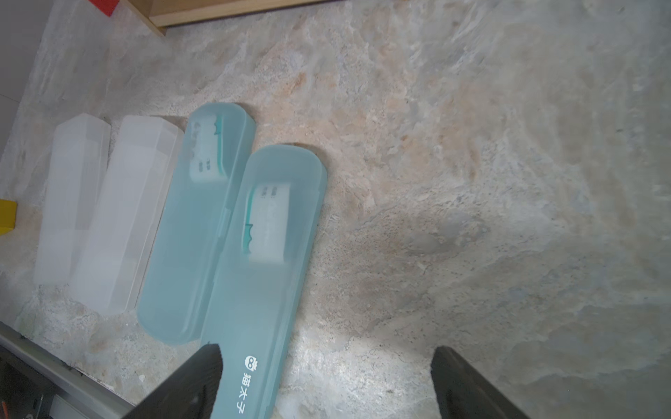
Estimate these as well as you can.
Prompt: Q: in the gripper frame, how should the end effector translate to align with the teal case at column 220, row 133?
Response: Left 109 mm and up 55 mm

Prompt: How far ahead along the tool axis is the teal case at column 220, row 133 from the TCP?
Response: 183 mm

